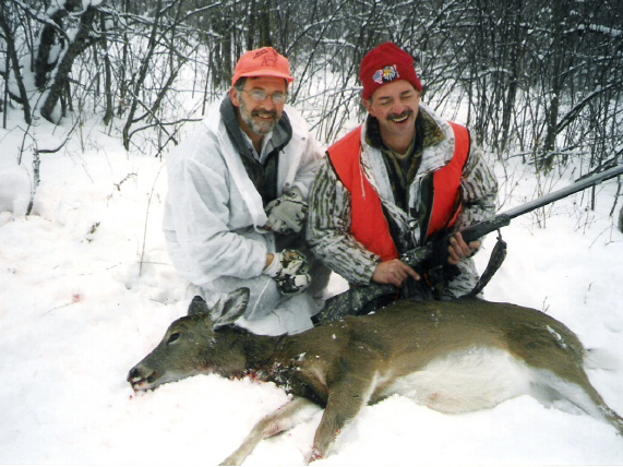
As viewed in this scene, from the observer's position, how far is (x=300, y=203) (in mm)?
3646

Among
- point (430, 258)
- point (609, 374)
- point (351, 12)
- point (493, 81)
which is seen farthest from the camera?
point (351, 12)

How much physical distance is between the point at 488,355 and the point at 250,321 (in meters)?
1.65

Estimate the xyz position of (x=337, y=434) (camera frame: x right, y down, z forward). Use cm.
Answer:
(13, 98, 242)

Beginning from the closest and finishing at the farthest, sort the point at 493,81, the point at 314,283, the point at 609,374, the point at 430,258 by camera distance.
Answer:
the point at 609,374
the point at 430,258
the point at 314,283
the point at 493,81

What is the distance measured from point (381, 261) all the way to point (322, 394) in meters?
1.09

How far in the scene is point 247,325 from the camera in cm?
357

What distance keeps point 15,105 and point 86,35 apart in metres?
1.59

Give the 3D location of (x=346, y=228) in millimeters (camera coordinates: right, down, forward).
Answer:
(247, -34, 3540)

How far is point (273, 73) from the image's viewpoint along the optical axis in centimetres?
322

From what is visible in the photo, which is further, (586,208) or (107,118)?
(107,118)

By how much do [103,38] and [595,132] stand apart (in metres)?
6.38

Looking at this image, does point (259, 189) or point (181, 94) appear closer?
point (259, 189)

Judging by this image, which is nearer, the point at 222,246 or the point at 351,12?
the point at 222,246

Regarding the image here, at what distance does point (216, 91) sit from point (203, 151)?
18.7 ft

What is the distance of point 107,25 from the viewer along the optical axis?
6.62 metres

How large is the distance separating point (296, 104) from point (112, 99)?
2.78 m

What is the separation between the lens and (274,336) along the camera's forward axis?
3.20 metres

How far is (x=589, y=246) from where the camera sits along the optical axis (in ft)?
14.1

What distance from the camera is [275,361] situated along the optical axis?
2.93 meters

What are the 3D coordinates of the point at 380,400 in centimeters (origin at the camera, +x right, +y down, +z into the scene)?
(37, 90, 268)

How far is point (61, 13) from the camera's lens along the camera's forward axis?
20.2 ft

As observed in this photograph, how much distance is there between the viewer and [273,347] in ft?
9.99
